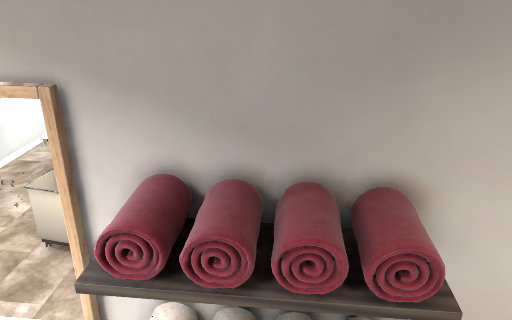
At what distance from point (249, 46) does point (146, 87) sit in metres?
0.187

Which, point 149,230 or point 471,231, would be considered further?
point 471,231

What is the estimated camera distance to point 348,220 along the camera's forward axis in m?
0.741

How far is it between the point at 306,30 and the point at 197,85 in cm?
19.6

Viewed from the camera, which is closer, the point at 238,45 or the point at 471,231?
the point at 238,45

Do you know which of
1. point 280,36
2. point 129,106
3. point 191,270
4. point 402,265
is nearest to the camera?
point 402,265

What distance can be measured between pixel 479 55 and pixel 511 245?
1.182ft

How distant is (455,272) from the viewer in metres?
0.766

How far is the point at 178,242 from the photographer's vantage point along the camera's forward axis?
695mm

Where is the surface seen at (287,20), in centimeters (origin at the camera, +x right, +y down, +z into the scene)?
(4.8, -21.2, 61.2)

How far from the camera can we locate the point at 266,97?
0.663 metres

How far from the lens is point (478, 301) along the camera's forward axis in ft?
2.584

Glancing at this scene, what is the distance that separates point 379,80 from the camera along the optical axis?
63.5cm

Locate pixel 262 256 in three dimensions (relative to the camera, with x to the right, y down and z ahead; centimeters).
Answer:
(1.1, 15.9, 66.3)

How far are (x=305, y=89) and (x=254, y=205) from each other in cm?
20.7

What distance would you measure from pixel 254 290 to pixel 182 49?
1.278ft

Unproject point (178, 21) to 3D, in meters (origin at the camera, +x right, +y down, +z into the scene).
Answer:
(-0.121, -0.216, 0.627)

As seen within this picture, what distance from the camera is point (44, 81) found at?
68.7cm

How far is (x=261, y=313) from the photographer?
33.47 inches

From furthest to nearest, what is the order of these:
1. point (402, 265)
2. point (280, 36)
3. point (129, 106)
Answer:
point (129, 106)
point (280, 36)
point (402, 265)

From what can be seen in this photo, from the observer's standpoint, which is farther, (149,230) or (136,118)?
(136,118)

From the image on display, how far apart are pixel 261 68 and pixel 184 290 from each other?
0.360 m

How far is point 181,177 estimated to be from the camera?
0.737m
